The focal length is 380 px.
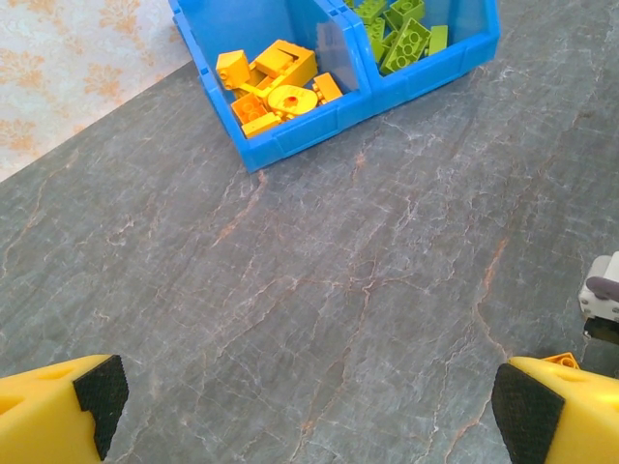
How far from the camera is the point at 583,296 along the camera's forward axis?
0.757ft

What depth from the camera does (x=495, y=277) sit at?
12.93 inches

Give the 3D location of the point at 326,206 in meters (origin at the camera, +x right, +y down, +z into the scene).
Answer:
(0.023, -0.028, 0.401)

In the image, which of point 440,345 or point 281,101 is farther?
point 281,101

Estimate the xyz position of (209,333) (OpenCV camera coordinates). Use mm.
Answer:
(-89, 94, 356)

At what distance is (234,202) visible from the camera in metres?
0.428

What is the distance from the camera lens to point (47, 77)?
1.641 ft

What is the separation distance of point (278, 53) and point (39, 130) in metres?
0.356

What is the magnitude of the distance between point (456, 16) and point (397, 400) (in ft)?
1.376

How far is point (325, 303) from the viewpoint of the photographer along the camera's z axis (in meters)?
0.348

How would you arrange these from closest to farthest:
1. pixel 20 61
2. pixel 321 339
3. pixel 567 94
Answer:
pixel 321 339, pixel 567 94, pixel 20 61

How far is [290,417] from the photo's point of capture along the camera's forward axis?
30.6 centimetres

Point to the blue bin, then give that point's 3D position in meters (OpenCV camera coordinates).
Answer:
[300,138], at (-0.005, -0.100, 0.404)

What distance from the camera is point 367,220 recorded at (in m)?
0.382

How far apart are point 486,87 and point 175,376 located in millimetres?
454

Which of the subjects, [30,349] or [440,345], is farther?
[30,349]

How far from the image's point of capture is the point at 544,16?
1.570 ft

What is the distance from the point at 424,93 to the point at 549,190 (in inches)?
6.65
